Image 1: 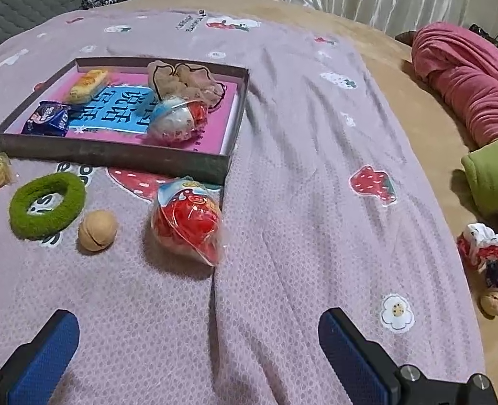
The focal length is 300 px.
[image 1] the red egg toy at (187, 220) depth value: 0.19 metres.
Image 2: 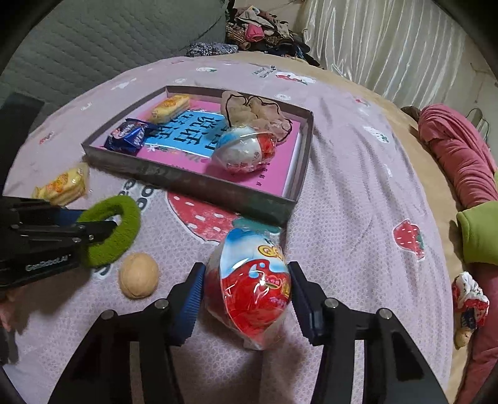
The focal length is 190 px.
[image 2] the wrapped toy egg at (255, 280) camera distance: 0.09 metres.
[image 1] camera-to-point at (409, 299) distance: 0.22 metres.
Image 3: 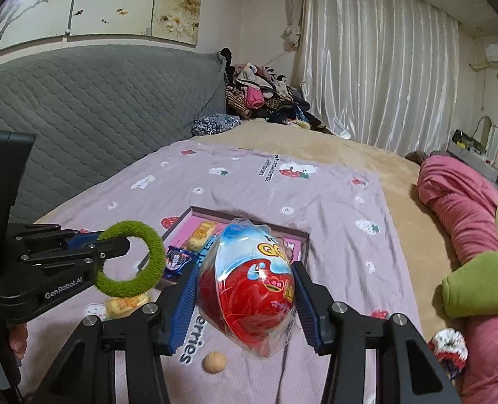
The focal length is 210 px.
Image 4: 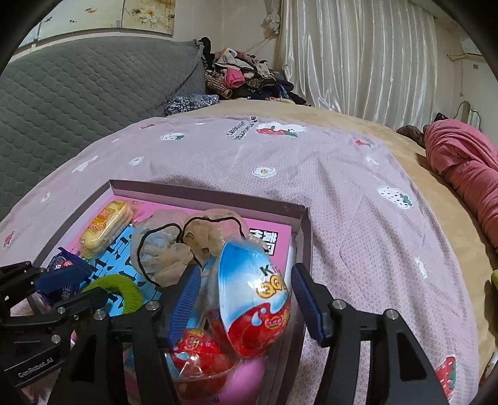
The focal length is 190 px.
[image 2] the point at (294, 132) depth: 0.27 metres.
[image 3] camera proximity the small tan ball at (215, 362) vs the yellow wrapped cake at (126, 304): The small tan ball.
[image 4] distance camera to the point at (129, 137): 0.48 metres.
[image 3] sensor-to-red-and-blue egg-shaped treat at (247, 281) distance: 0.08 metres.
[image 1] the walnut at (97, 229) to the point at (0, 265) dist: 0.10 metres.
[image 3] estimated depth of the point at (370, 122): 2.13 metres.
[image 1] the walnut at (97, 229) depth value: 0.20 metres.
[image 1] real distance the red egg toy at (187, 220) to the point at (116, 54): 0.45 metres.
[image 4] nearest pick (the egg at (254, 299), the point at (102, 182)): The egg at (254, 299).
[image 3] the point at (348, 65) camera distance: 1.85 metres.
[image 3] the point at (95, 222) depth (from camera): 0.47 metres.
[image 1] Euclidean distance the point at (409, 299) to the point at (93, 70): 0.50 metres.
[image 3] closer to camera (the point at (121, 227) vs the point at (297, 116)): The point at (121, 227).
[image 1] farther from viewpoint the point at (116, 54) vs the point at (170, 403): The point at (116, 54).
